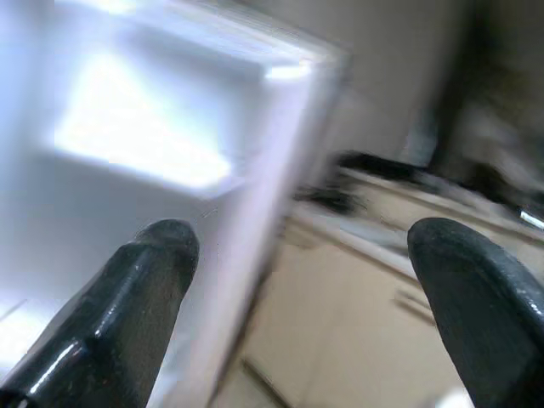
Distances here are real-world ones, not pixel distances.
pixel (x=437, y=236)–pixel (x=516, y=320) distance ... 1.2 inches
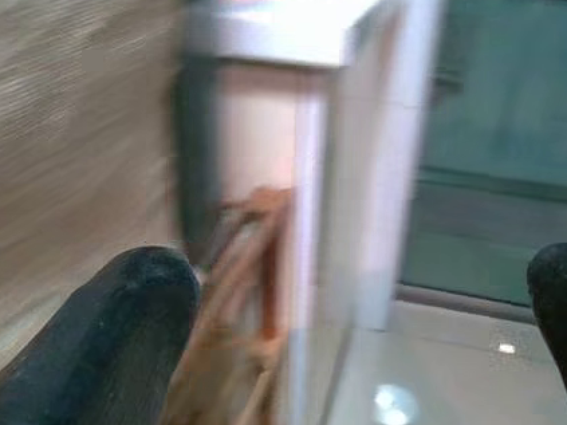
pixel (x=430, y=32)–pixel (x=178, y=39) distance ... 27.0 inches
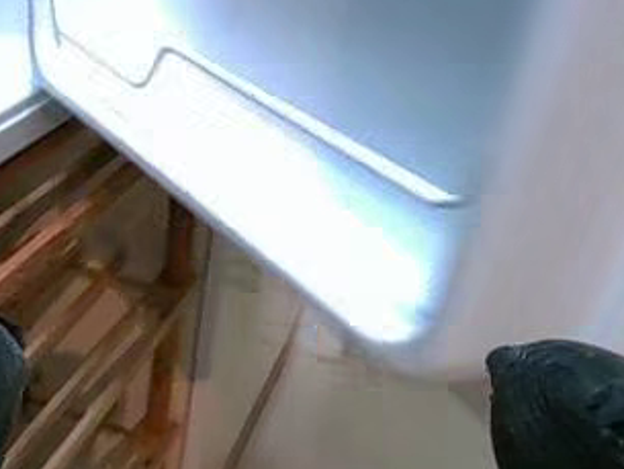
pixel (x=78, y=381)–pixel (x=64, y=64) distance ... 9.8 inches
